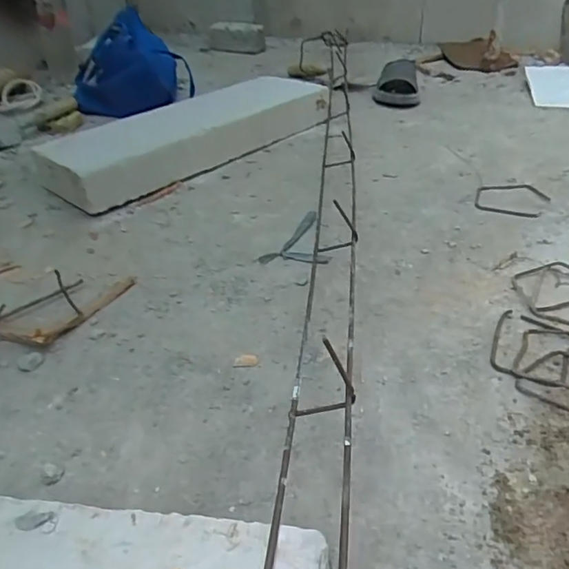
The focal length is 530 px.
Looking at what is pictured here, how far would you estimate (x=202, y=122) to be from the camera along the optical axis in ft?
3.77

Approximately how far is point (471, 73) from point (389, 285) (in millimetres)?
1067

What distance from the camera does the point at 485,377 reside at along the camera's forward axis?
567mm

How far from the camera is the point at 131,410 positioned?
1.836 ft

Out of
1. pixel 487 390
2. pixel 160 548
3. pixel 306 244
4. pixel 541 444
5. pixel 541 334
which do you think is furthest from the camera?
pixel 306 244

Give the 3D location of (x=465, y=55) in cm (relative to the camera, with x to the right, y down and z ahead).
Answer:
(54.6, -69.2, 161.2)

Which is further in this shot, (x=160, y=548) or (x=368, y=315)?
(x=368, y=315)

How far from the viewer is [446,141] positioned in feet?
3.56

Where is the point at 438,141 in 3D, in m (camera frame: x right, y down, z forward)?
(0.316, -0.293, 1.094)

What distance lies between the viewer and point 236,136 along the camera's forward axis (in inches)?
41.82

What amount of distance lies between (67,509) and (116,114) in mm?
1187

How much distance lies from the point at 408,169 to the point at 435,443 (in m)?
0.62

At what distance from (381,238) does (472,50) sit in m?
1.13

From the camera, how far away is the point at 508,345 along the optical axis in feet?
1.97

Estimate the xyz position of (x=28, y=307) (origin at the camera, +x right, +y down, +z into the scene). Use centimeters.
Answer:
(-33.4, 3.0, 69.7)

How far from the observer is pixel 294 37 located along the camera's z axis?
1975mm

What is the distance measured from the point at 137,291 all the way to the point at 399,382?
0.37 m

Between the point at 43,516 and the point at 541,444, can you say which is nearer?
the point at 43,516

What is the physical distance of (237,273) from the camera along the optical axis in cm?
74.4

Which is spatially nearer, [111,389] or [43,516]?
[43,516]

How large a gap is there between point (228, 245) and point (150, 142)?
1.477 ft

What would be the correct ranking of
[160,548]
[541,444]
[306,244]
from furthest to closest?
1. [306,244]
2. [541,444]
3. [160,548]

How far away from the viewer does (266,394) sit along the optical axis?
56.1cm
